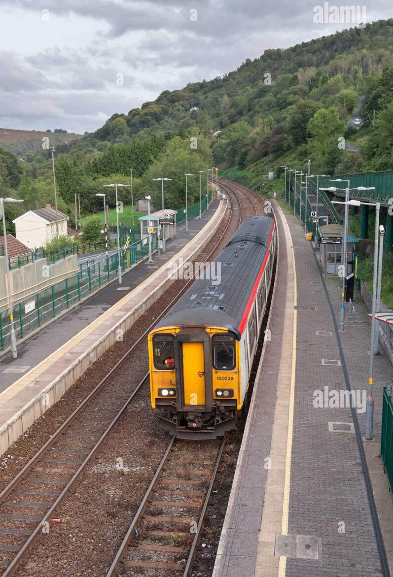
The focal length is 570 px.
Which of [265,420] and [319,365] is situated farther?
[319,365]

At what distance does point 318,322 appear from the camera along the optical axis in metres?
26.6

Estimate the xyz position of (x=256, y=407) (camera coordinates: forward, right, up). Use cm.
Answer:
(1683, 178, -356)

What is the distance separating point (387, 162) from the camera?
143 ft

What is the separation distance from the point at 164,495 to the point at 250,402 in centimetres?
511

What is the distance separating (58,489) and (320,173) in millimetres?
70501

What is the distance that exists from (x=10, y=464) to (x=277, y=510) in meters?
7.10

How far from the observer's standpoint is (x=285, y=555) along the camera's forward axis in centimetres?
1012

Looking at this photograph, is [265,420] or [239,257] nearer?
[265,420]

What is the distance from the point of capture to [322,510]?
38.1ft

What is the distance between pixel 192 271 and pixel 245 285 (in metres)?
22.2

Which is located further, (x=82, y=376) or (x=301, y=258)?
(x=301, y=258)

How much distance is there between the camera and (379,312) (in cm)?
1975

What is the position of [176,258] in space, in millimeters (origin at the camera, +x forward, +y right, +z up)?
(44210, -1580, 2347)

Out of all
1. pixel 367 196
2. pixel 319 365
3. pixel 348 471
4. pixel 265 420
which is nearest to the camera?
pixel 348 471

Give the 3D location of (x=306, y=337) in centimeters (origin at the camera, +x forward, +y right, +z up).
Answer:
(2420, 470, -209)

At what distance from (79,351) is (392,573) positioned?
1512 cm

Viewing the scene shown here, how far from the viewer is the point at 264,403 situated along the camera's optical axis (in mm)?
17159

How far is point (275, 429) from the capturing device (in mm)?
15428

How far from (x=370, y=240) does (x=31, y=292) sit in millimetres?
22013

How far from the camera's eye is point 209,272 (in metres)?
20.0

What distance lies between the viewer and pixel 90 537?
11390 millimetres

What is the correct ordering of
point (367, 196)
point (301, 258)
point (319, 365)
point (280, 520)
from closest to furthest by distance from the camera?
point (280, 520) < point (319, 365) < point (367, 196) < point (301, 258)
